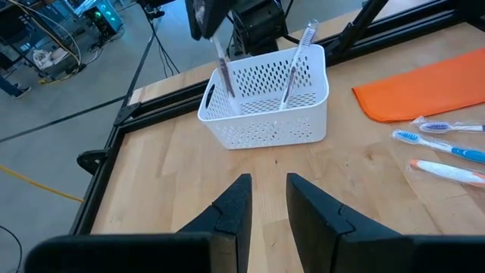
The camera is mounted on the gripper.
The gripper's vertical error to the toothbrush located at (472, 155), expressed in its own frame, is 5.8 centimeters down.
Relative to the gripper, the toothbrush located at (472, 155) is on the right.
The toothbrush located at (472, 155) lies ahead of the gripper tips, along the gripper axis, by 16.2 centimeters.
